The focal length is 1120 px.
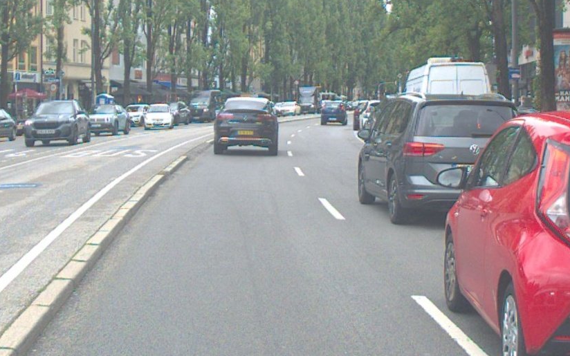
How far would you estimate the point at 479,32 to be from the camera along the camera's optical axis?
53542 mm

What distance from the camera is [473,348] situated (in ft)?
23.6

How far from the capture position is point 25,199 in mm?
15877

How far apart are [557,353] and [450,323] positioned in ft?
7.71

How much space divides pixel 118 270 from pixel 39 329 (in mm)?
2963

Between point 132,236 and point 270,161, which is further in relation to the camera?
point 270,161

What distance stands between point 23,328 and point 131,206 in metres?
7.92

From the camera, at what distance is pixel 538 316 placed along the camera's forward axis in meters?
5.68

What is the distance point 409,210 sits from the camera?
1405 cm

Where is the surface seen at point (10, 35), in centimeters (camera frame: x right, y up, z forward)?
(-1780, 878, 7154)

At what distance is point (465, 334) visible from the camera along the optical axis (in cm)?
754

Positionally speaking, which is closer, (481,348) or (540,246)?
(540,246)

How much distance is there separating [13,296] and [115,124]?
47.8m

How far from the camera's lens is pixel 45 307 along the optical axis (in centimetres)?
759

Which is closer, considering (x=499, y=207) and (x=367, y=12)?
(x=499, y=207)

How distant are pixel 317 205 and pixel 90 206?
11.7 ft

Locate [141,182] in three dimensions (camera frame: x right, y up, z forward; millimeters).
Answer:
(-2471, -65, 19169)

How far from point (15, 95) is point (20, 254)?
226 feet

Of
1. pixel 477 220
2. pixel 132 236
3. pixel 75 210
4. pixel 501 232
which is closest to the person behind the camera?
pixel 501 232

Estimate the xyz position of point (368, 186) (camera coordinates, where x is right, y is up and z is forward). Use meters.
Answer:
(1.24, -0.13, 16.80)

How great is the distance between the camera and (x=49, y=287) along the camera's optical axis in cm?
845

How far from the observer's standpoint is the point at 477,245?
758 centimetres

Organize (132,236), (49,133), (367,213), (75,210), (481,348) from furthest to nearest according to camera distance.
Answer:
(49,133), (367,213), (75,210), (132,236), (481,348)
